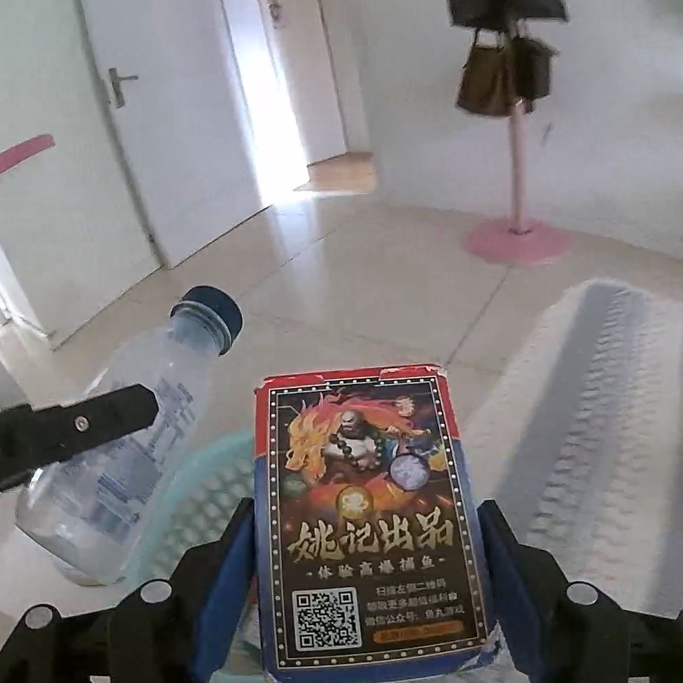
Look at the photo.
Measured across, the card box comes to 56 mm.
